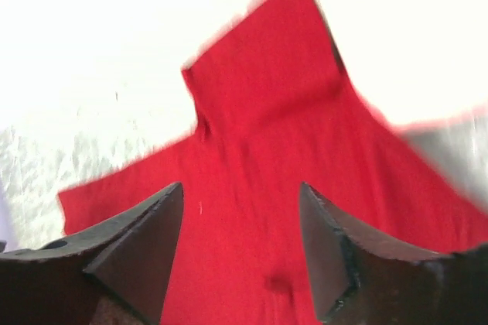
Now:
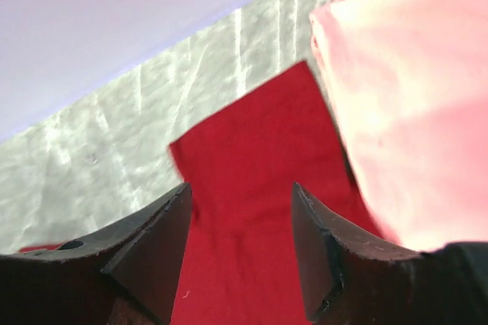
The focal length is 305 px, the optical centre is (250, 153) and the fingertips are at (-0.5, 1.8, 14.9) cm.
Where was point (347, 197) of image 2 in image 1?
[337, 84]
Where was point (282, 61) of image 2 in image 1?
out of view
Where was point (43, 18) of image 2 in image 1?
out of view
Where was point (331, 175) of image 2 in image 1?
[323, 69]
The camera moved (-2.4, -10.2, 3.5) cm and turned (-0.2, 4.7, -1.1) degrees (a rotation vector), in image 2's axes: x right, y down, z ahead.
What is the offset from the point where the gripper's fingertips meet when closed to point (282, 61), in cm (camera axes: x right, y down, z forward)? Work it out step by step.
In image 1: out of view, so can't triangulate
Depth ≈ 29.6 cm
Right of the camera = (x - centre x) * depth / focal length = (282 - 250) * 29.6 / 305 = 3.1 cm
Down from the camera = (y - centre y) * depth / focal length = (61 - 153) * 29.6 / 305 = -8.9 cm
Offset = (right, down, depth) - fingertips = (3.1, -8.9, 29.6) - (-0.5, 1.8, 14.9) = (3.6, -10.7, 14.7) cm
Between the fingers? no
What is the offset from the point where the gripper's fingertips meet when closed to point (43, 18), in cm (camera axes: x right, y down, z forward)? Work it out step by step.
In image 1: out of view, so can't triangulate
Depth ≈ 25.7 cm
Right of the camera ≈ -17.7 cm
Down from the camera ≈ -11.5 cm
Offset = (right, down, depth) - fingertips = (-17.7, -11.5, 25.7) - (-0.5, 1.8, 14.9) = (-17.2, -13.3, 10.8) cm
Between the fingers? no
